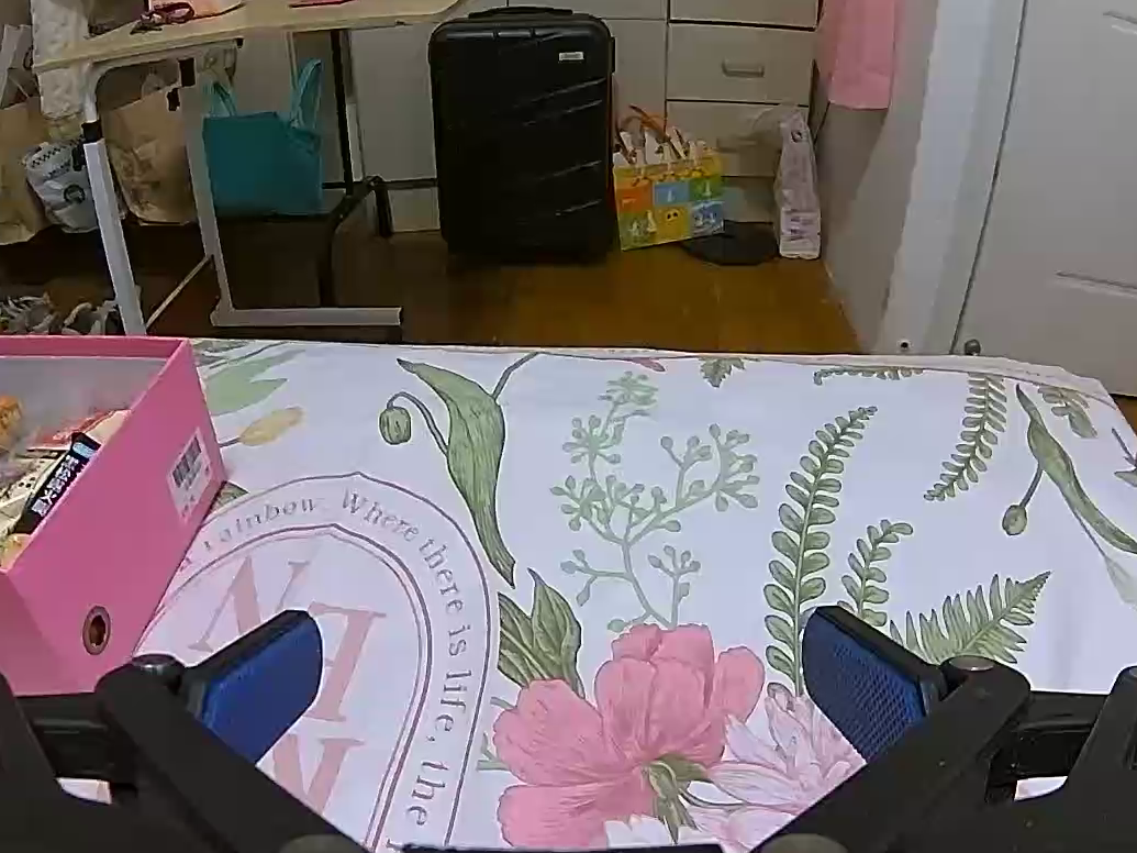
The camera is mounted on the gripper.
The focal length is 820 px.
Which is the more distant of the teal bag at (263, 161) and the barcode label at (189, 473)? The teal bag
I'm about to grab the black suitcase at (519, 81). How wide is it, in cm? 35.8cm
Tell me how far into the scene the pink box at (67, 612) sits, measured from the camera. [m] 0.337m
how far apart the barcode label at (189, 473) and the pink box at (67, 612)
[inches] 5.6in
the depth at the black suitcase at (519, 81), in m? 1.500m
